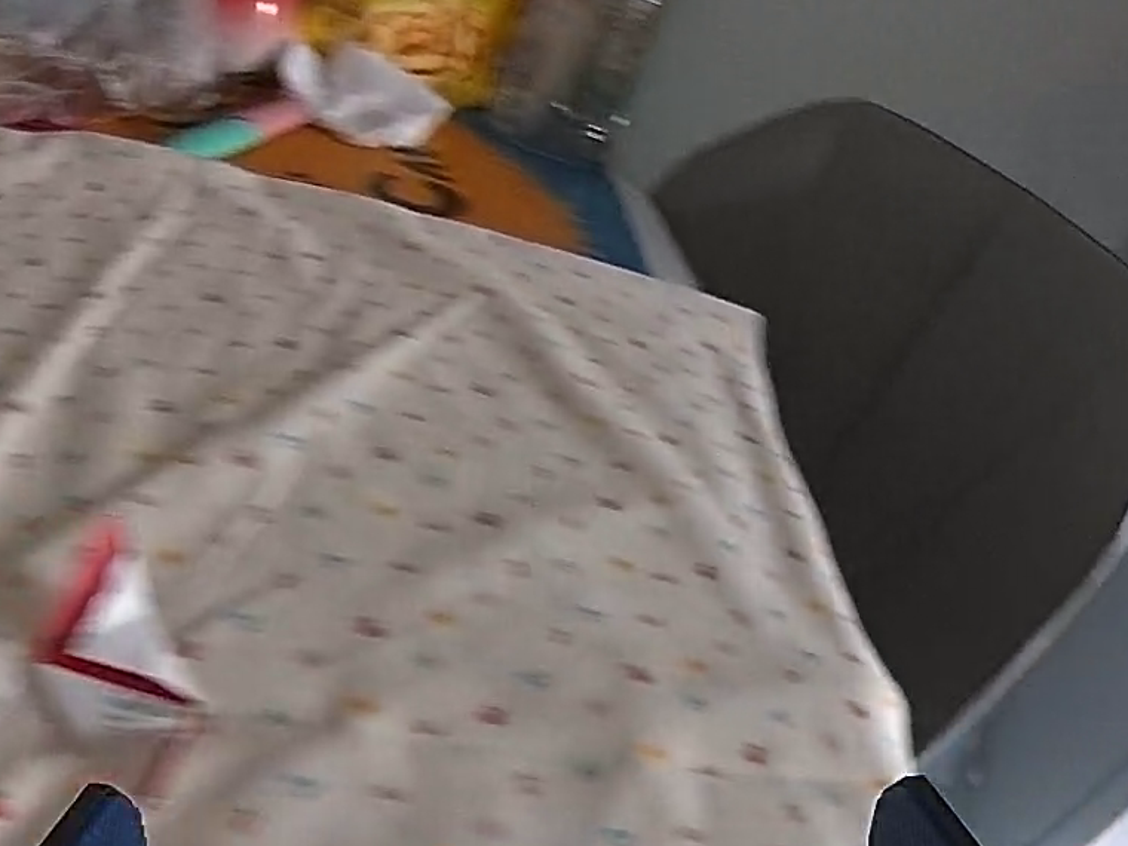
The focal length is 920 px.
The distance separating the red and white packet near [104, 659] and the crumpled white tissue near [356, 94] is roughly 22 inches.
